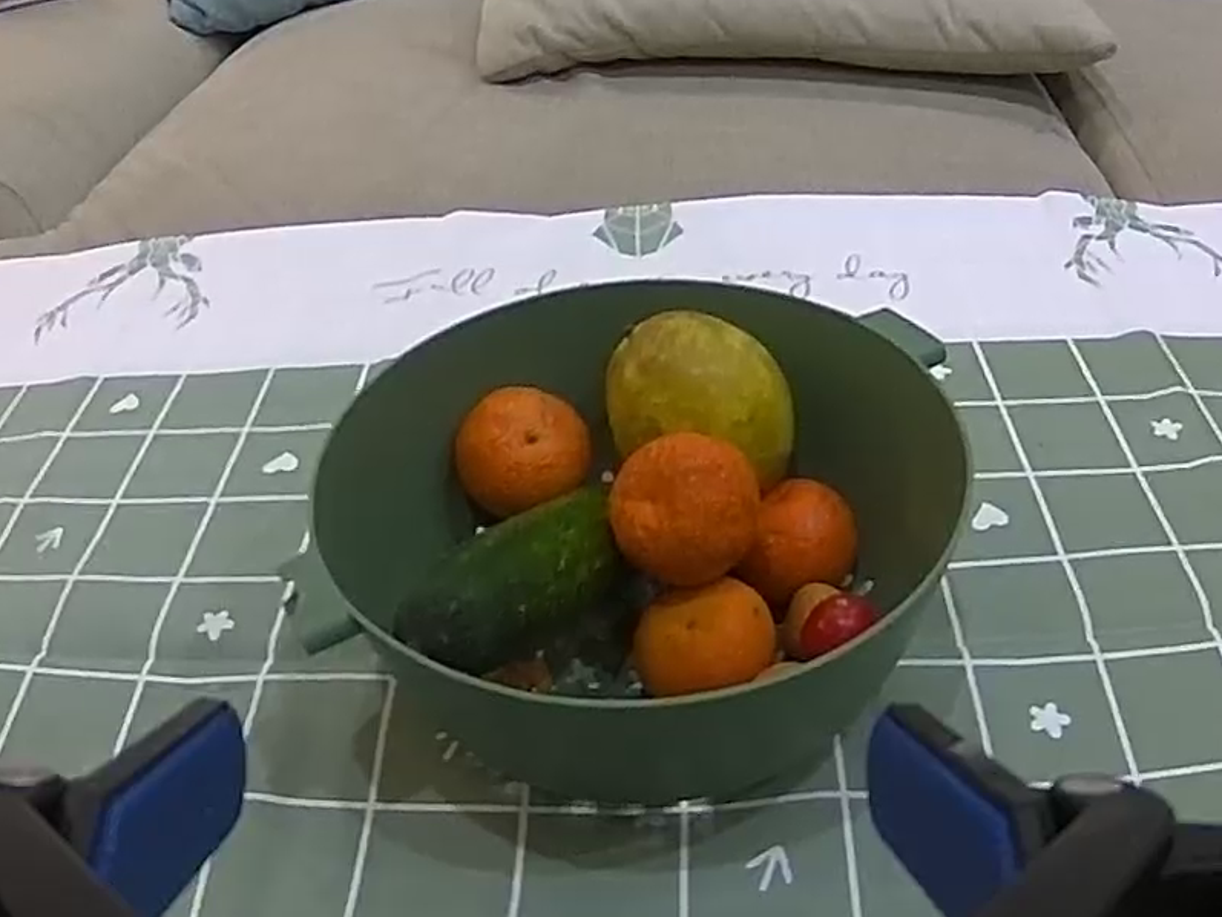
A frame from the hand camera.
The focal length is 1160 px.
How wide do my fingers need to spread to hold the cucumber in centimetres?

3.2 centimeters.

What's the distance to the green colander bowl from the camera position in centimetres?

37.4 centimeters.

